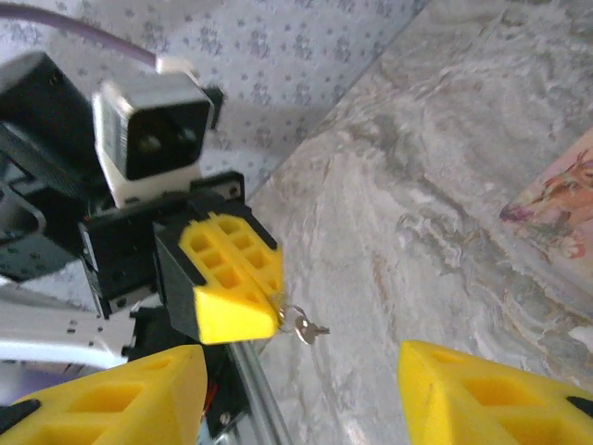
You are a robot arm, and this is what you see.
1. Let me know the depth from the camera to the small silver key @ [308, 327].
16.6 cm.
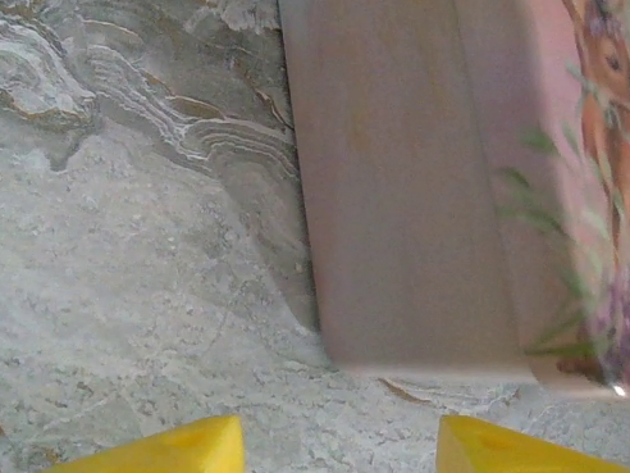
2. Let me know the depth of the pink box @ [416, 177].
11.8 cm.
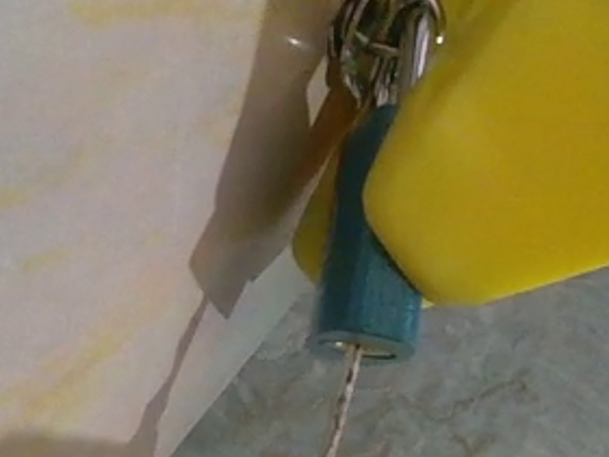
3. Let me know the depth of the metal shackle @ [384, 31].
9.8 cm.
